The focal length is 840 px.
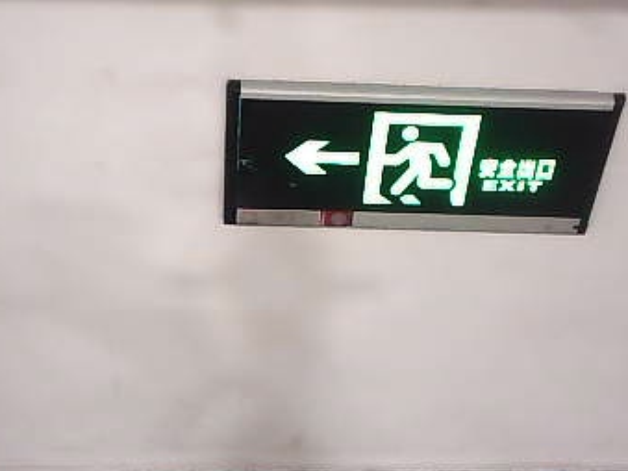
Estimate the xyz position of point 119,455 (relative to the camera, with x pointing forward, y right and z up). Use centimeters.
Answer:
(106.6, -24.3, -27.2)

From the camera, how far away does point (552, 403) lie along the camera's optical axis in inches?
41.17

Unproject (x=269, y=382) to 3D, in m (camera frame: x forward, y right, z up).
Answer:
(0.997, -0.052, -0.171)

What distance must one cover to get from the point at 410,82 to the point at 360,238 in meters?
0.184

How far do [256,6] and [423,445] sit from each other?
62.8 centimetres

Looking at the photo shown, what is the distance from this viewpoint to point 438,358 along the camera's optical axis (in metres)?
0.987

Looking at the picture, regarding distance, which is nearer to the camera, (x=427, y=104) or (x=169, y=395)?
(x=427, y=104)

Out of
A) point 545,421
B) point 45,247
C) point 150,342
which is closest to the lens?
point 45,247

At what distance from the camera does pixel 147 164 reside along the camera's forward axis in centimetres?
79.1

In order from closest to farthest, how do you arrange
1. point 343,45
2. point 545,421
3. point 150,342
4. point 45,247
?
point 343,45, point 45,247, point 150,342, point 545,421

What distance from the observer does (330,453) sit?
1.089 metres

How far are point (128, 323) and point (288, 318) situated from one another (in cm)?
17.4

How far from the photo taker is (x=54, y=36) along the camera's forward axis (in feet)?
2.298

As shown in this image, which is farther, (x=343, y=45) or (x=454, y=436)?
(x=454, y=436)

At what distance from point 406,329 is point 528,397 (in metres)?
0.198

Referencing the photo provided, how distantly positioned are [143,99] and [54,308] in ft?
0.921

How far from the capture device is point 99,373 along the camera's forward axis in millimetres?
970

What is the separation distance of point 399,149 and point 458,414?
0.404 metres

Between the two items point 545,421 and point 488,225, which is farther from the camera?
point 545,421

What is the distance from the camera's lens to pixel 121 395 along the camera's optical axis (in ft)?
3.267

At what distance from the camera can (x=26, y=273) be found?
866mm

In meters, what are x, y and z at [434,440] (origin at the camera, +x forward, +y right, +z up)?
(1.083, 0.150, -0.255)

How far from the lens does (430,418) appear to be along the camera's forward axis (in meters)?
1.053
